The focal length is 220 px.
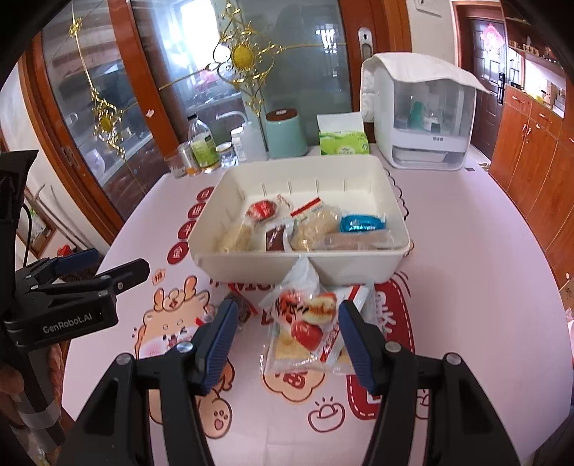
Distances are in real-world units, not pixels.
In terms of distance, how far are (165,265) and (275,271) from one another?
263 mm

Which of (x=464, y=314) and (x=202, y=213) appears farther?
(x=202, y=213)

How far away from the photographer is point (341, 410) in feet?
0.669

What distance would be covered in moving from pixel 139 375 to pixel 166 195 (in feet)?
2.189

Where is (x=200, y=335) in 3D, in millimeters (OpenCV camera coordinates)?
(-39, 40, 87)

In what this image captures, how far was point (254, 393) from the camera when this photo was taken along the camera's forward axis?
0.235 metres

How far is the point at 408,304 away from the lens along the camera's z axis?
0.902 ft

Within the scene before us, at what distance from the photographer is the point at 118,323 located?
33.0 centimetres

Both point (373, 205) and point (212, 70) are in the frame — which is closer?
point (373, 205)

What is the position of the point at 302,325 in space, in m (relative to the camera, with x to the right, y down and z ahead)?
(0.016, 0.084, 0.224)

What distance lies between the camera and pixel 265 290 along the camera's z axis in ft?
1.097

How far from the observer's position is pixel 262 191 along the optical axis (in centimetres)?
48.0

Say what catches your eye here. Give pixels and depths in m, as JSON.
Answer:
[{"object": "pink cartoon-printed counter", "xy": [466, 286], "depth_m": 0.264}]

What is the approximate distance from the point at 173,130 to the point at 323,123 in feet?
1.660

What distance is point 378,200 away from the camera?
0.388 meters

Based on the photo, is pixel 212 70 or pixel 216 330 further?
pixel 212 70

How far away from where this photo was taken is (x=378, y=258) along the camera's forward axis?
0.814 feet

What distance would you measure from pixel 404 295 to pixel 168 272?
0.427 m
